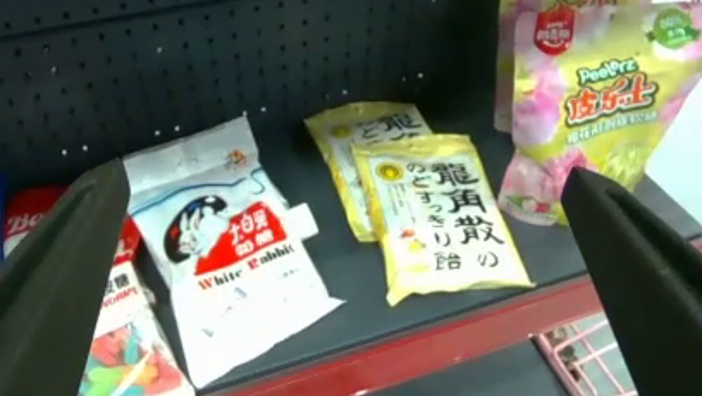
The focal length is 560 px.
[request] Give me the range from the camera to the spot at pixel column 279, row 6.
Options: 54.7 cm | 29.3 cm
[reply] 54.7 cm
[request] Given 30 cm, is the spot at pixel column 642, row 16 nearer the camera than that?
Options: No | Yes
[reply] No
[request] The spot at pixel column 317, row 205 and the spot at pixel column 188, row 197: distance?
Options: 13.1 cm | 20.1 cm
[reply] 13.1 cm
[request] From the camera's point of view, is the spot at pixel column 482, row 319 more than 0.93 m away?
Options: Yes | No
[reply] No
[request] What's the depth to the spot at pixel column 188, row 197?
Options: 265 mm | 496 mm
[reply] 496 mm
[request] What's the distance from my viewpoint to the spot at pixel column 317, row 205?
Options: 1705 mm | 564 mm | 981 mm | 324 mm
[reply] 564 mm
